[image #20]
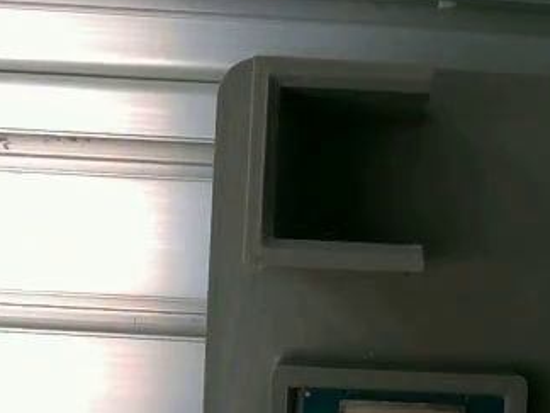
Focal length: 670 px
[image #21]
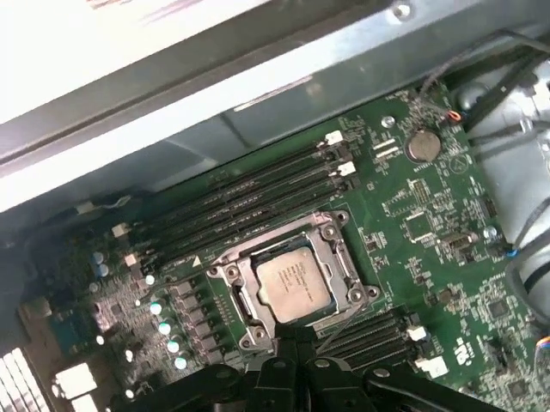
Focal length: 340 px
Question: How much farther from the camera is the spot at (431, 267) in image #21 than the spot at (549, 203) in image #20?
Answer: 7.6 centimetres.

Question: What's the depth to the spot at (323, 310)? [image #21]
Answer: 23.2 centimetres.

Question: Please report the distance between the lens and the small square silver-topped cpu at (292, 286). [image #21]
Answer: 22.6 centimetres.

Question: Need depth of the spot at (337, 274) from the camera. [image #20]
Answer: 16.1 centimetres.

